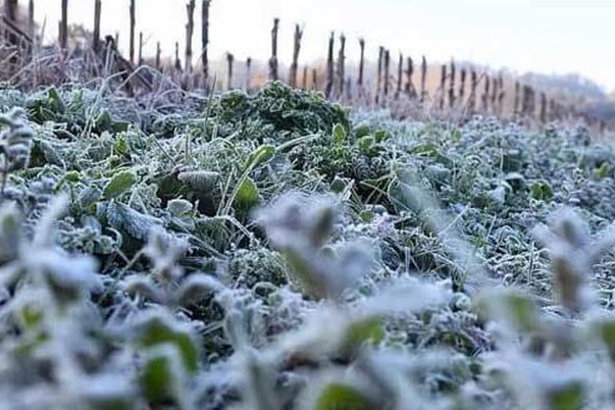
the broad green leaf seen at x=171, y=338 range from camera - 54.1 cm.
